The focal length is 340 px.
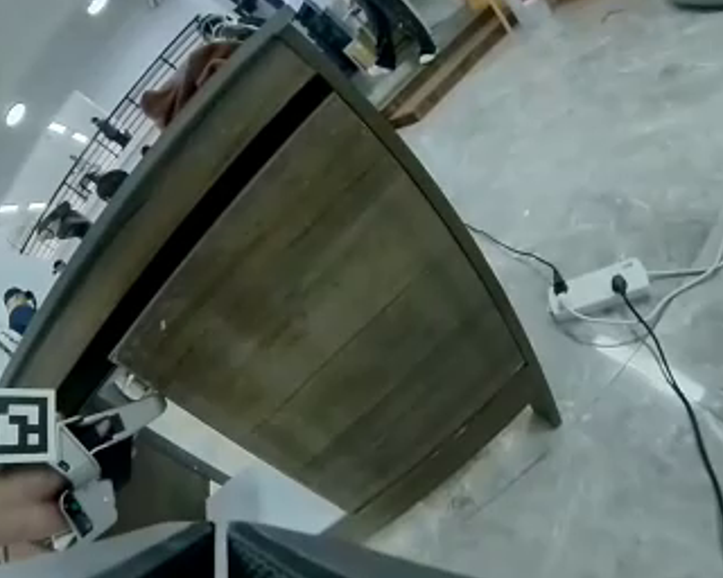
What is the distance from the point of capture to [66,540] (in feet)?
0.55

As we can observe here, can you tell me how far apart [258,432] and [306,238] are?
241 mm

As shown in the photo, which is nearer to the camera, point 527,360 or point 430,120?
point 527,360

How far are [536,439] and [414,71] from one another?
317.9 cm

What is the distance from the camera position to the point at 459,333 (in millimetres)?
466

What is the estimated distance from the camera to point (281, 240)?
0.34 meters

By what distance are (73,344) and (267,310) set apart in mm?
217

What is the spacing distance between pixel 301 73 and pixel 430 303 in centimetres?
28.4

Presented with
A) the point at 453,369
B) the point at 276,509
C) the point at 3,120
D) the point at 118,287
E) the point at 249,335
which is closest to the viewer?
the point at 118,287

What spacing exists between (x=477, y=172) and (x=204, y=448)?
172.6cm

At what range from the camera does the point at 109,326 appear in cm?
28.2

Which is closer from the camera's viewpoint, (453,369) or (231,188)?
(231,188)

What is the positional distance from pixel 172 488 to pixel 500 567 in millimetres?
744

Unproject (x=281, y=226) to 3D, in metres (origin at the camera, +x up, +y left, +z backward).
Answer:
(0.063, 0.076, -0.339)

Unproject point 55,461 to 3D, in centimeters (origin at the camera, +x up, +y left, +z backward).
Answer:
(-13.4, 23.3, -17.1)

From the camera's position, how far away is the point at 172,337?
316 millimetres

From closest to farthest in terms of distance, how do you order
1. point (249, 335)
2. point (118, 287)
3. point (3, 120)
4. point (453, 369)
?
point (118, 287) < point (249, 335) < point (453, 369) < point (3, 120)

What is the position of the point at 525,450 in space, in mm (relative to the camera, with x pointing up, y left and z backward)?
(-298, -343, -658)

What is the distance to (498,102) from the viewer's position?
77.16 inches

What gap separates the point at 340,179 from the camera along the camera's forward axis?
0.35m

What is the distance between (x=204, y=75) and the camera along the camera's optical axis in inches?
12.21

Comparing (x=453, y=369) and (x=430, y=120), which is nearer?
(x=453, y=369)

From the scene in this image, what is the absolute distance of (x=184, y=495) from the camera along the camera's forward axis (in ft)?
2.22
